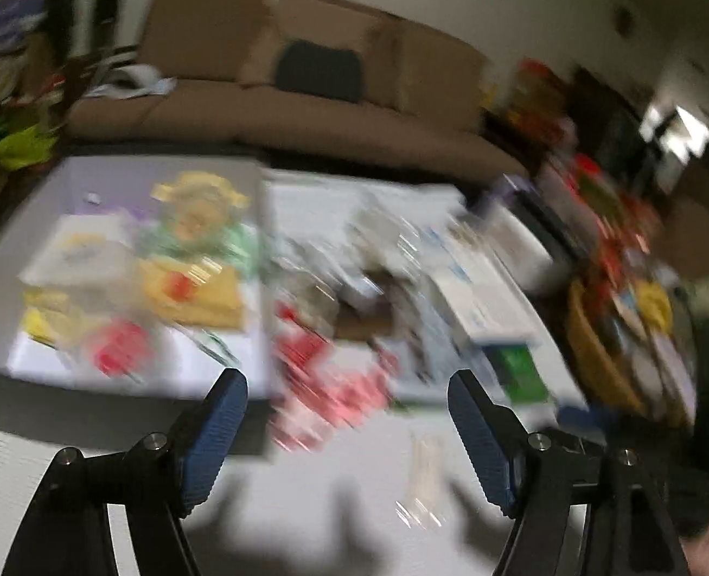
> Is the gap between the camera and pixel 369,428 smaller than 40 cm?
Yes.
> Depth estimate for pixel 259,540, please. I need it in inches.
Roughly 7.3 in.
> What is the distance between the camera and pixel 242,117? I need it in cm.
Roughly 88.2 cm.
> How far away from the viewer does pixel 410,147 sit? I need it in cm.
Roughly 109.8 cm.
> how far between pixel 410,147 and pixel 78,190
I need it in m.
Roughly 1.029 m.
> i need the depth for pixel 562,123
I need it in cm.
Roughly 178.0 cm.
